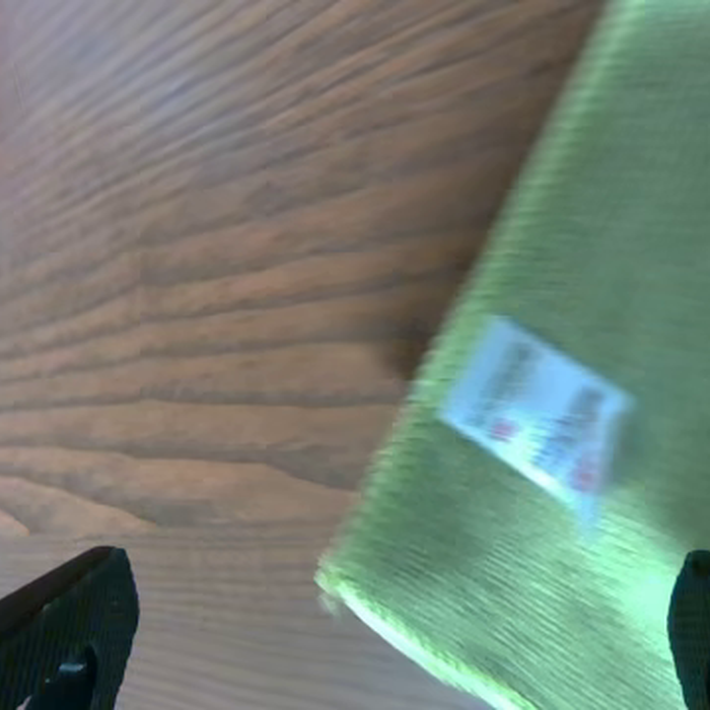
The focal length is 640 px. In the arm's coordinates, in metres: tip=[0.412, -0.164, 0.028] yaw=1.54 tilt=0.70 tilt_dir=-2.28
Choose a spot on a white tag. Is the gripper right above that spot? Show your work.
White tag: at (537, 411)
Spot straight below the gripper: (474, 534)
Offset right in the picture ≈ 0.010 m
Offset up in the picture ≈ 0.023 m
Picture right, in the arm's axes = (cos(yaw), sin(yaw)) = (cos(1.54), sin(1.54)) = (0.031, 1.000)
Picture up, in the arm's axes = (-sin(yaw), cos(yaw)) = (-1.000, 0.031)
Move = offset right · picture right + offset up · picture up = 0.010 · (0.031, 1.000) + 0.023 · (-1.000, 0.031) = (-0.023, 0.011) m
Goal = tip + move = (0.412, -0.164) + (-0.023, 0.011) = (0.389, -0.153) m
Distance to move = √((-0.023)² + 0.011²) = 0.025 m
Lined up (within 0.02 m)? 0.025 ≥ 0.02, so no
